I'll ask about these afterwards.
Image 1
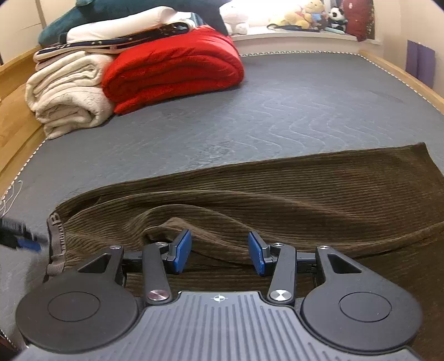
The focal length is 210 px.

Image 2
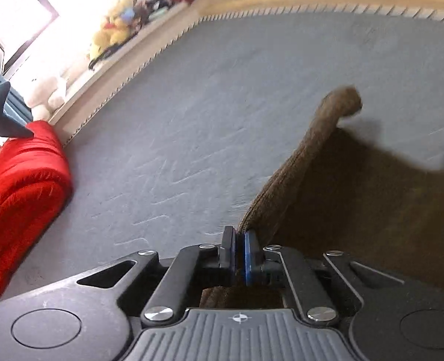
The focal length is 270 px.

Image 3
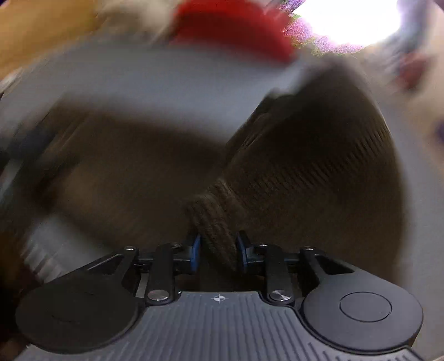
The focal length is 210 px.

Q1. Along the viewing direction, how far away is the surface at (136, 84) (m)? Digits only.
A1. 0.455

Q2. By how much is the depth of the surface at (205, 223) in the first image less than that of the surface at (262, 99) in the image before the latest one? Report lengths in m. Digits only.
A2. 0.188

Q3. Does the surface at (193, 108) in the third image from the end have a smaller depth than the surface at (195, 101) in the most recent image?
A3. no

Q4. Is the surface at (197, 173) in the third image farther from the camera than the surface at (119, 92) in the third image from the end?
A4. no

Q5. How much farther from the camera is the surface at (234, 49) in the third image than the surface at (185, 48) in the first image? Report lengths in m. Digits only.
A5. 0.191

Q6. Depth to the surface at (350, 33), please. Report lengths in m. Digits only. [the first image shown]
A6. 0.900

